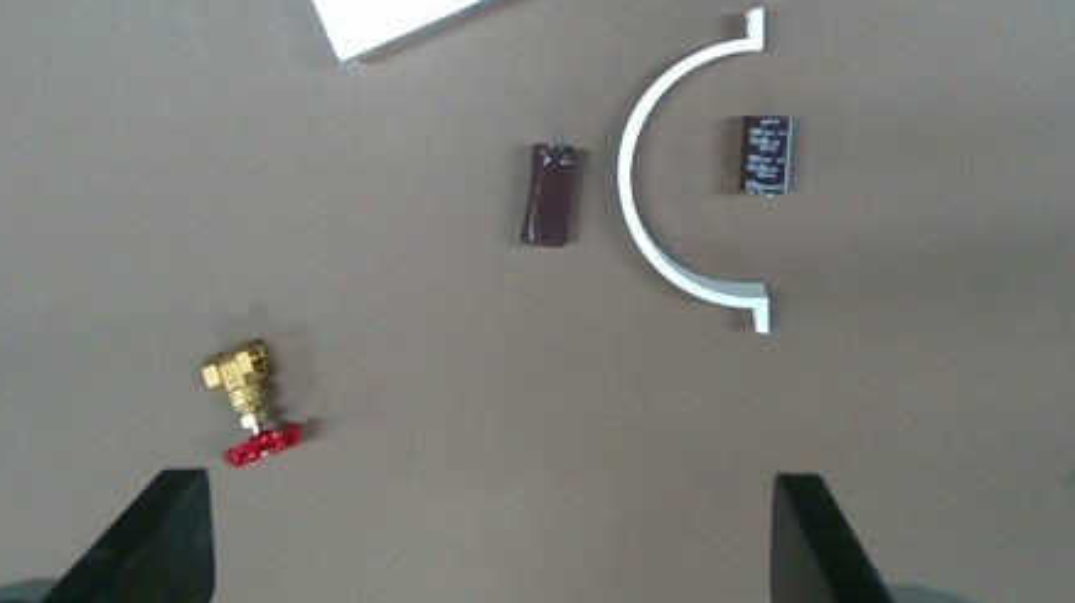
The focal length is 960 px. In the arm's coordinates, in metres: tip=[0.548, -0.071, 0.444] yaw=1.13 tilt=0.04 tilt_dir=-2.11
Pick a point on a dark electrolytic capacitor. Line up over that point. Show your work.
Dark electrolytic capacitor: at (547, 222)
Where the gripper would land: (567, 207)
Error right in the image: about -0.012 m
Error up in the image: about -0.009 m
Image right, in the arm's axes = (cos(yaw), sin(yaw)) = (cos(1.13), sin(1.13)) = (0.427, 0.904)
Image up, in the arm's axes = (-sin(yaw), cos(yaw)) = (-0.904, 0.427)
Move = error right * image right + error up * image up = -0.012 * (0.427, 0.904) + (-0.009) * (-0.904, 0.427) = (0.003, -0.015) m
Goal = tip + move = (0.548, -0.071) + (0.003, -0.015) = (0.551, -0.086) m
Distance to move = sqrt(0.003^2 + (-0.015)^2) = 0.015 m
Lined up before the move (within 0.02 m)? 0.015 < 0.02, so yes
